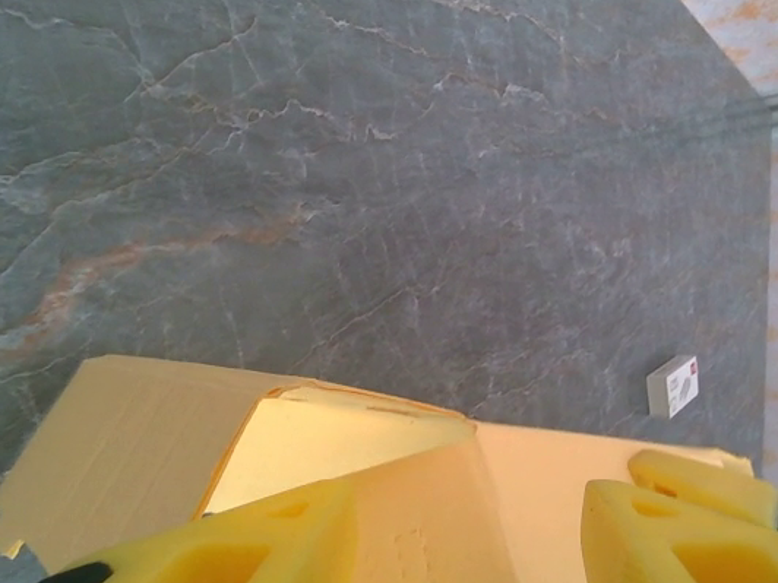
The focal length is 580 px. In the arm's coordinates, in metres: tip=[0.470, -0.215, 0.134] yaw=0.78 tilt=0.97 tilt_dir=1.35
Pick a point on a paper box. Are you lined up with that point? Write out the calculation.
Paper box: at (439, 541)
Spot straight below the gripper: (393, 484)
Offset right in the picture ~ 0.004 m
Offset up in the picture ~ -0.009 m
Picture right, in the arm's axes = (cos(yaw), sin(yaw)) = (cos(0.78), sin(0.78)) = (0.711, 0.703)
Picture up, in the arm's axes = (-sin(yaw), cos(yaw)) = (-0.703, 0.711)
Move = offset right * picture right + offset up * picture up = 0.004 * (0.711, 0.703) + (-0.009) * (-0.703, 0.711) = (0.009, -0.004) m
New position = tip + move = (0.470, -0.215) + (0.009, -0.004) = (0.479, -0.219) m
Length of the move = sqrt(0.009**2 + (-0.004)**2) = 0.010 m
Lined up (within 0.02 m)? 0.010 < 0.02, so yes
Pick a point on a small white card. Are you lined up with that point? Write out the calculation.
Small white card: at (676, 383)
Spot straight below the gripper: (393, 484)
Offset right in the picture ~ 0.337 m
Offset up in the picture ~ -0.029 m, ignoring height (the point only appears above the landing spot because of the viewpoint)
Picture right, in the arm's axes = (cos(yaw), sin(yaw)) = (cos(0.78), sin(0.78)) = (0.711, 0.703)
Picture up, in the arm's axes = (-sin(yaw), cos(yaw)) = (-0.703, 0.711)
Move = offset right * picture right + offset up * picture up = 0.337 * (0.711, 0.703) + (-0.029) * (-0.703, 0.711) = (0.260, 0.216) m
New position = tip + move = (0.470, -0.215) + (0.260, 0.216) = (0.730, 0.001) m
Length of the move = sqrt(0.260**2 + 0.216**2) = 0.338 m
Lined up (within 0.02 m)? 0.338 >= 0.02, so no
